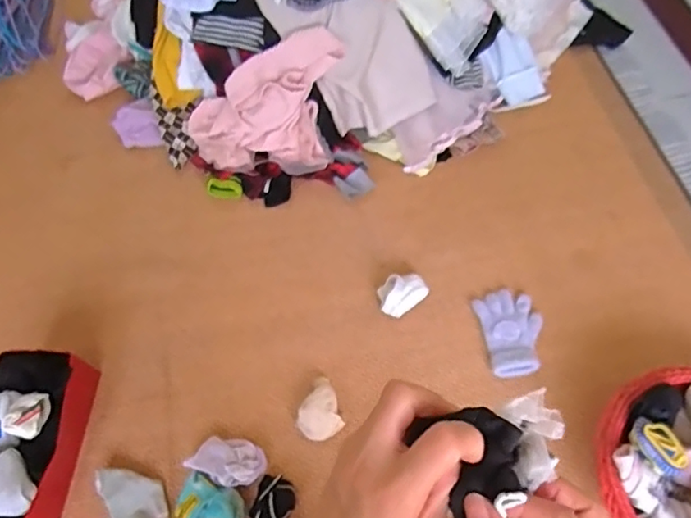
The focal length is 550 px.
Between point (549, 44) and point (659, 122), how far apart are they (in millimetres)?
271

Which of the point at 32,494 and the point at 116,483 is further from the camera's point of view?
the point at 116,483

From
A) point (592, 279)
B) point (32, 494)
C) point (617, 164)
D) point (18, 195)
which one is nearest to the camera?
point (32, 494)

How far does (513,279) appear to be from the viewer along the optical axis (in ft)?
3.134

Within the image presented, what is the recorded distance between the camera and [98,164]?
1163 mm

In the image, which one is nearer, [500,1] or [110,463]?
[110,463]

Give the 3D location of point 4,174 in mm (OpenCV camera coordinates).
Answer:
(-736, -182, 1197)

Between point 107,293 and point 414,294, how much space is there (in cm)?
55.4

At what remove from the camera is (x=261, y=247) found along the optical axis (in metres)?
1.028

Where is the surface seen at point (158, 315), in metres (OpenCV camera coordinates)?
(-0.331, 0.100, 0.983)

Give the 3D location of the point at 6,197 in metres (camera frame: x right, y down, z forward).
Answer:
(-0.707, -0.129, 1.155)

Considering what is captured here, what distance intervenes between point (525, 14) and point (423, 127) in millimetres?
313

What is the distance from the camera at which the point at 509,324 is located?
89.0 centimetres

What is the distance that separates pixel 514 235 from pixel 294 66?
50.2cm

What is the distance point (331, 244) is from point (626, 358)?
52.2cm

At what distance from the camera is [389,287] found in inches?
36.48

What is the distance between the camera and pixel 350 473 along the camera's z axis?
310 mm

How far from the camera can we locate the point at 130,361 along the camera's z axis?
3.130 ft

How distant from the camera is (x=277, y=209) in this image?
106.3cm

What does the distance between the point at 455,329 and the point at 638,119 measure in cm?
56.8

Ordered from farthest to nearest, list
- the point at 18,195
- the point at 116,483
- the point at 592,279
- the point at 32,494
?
the point at 18,195 → the point at 592,279 → the point at 116,483 → the point at 32,494

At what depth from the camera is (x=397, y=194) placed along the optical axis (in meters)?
1.042
